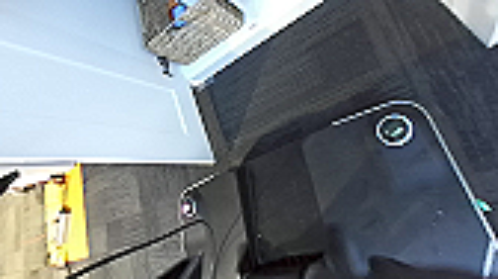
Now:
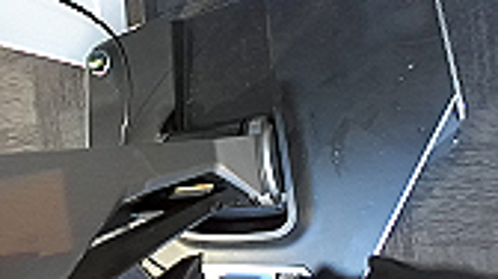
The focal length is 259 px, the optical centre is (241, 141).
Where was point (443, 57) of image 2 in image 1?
[469, 205]
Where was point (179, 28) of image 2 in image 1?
[242, 173]
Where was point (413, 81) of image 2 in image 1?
[446, 226]
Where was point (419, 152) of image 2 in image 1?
out of view
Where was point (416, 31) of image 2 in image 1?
[437, 180]
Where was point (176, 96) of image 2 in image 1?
[247, 235]
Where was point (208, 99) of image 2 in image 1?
[273, 234]
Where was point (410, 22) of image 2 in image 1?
[429, 173]
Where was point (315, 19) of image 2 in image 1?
[347, 171]
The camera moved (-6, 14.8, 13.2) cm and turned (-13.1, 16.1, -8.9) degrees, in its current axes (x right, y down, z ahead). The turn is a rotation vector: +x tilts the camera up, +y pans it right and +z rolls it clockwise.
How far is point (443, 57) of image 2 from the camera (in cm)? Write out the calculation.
Same point in image 1: (469, 205)
Lens distortion: small
Corrected for the turn = (469, 205) rotated by (13.1, -16.1, 8.9) degrees = (352, 162)
Shift in y = 162 - 57 = 105 px
Pixels from centre = 162 - 141 = 21 px
Depth = (focal length * move down - pixels from centre * move ahead) / shift = (259 * 14.8 - 21 * 13.2) / 105 = (3833.2 - 277.2) / 105 = 3556 / 105 = 33.9 cm
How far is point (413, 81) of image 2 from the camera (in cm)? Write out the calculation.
Same point in image 1: (446, 226)
Lens distortion: small
Corrected for the turn = (446, 226) rotated by (13.1, -16.1, 8.9) degrees = (332, 176)
Shift in y = 176 - 81 = 95 px
Pixels from centre = 176 - 141 = 35 px
Depth = (focal length * move down - pixels from centre * move ahead) / shift = (259 * 14.8 - 35 * 13.2) / 95 = (3833.2 - 462) / 95 = 3371.2 / 95 = 35.5 cm
